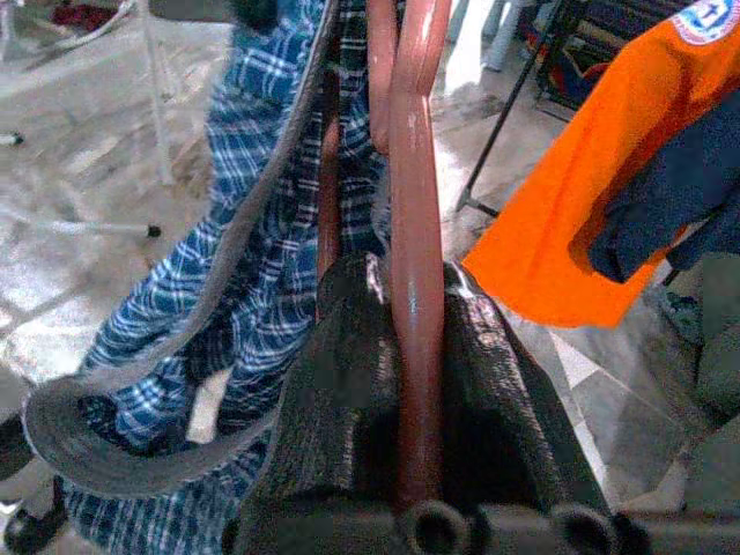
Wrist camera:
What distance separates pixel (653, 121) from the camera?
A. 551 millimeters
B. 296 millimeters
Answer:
A. 551 millimeters
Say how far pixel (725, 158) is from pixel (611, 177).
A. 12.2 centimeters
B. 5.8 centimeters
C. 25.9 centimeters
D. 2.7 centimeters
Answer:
A. 12.2 centimeters
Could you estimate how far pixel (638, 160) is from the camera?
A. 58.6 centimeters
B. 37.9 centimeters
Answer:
A. 58.6 centimeters
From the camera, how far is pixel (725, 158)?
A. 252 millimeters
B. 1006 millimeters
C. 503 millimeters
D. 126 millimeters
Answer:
C. 503 millimeters
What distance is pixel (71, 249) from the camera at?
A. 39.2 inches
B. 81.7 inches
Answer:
A. 39.2 inches
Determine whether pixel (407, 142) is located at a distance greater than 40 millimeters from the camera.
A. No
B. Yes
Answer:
B. Yes
